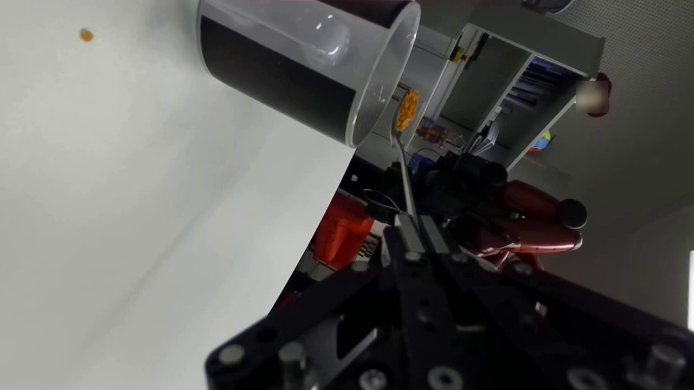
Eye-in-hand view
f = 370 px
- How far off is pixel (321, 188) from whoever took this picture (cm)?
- Its depth is about 67.8cm.
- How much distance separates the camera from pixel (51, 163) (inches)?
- Pixel (51, 163) sits about 6.3in away.
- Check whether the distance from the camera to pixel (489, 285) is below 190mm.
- Yep
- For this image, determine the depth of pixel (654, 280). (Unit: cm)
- It's roughly 246.9cm from the lens.
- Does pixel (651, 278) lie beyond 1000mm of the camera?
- Yep
